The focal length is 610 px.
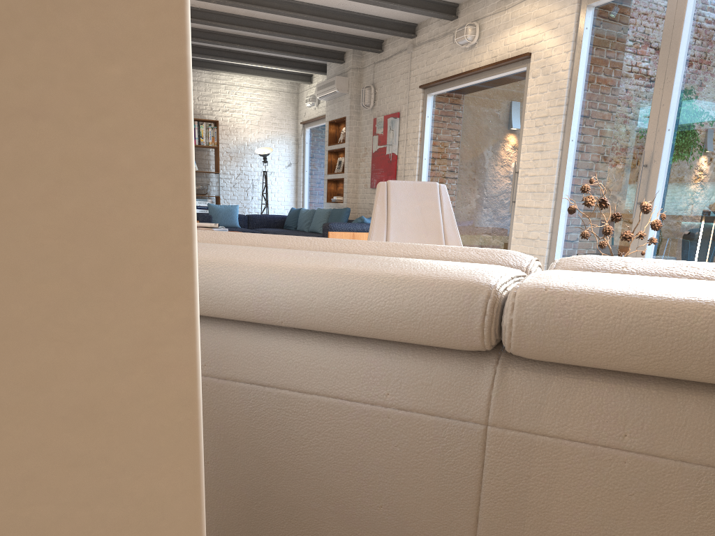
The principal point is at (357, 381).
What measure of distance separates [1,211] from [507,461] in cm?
60

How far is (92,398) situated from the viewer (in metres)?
0.42

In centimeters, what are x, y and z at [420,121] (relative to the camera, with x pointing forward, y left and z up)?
(766, -79, 328)

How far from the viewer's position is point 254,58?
938cm

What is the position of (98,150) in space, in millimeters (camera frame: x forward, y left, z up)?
(381, 162, 145)

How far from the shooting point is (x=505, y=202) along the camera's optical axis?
21.1ft

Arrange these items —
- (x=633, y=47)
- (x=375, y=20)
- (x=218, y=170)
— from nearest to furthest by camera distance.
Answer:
(x=633, y=47) → (x=375, y=20) → (x=218, y=170)

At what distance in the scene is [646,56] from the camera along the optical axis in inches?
189

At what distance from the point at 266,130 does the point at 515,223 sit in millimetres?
6763

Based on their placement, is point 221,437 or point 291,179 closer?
point 221,437

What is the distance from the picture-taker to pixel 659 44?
4683 mm

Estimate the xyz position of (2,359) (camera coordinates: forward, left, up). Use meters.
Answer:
(0.39, 0.23, 0.01)

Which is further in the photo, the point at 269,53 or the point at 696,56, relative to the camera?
the point at 269,53

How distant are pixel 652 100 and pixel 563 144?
953 millimetres

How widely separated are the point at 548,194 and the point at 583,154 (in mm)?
453

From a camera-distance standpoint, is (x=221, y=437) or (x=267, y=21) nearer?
(x=221, y=437)

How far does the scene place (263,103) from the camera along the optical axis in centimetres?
1111

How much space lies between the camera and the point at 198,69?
9.93m

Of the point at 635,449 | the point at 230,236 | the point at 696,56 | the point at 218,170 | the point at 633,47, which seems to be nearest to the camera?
the point at 635,449

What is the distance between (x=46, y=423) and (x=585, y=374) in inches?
22.6

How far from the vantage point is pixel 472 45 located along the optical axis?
21.6 feet

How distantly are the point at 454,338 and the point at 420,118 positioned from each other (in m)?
7.65

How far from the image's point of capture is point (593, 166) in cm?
535
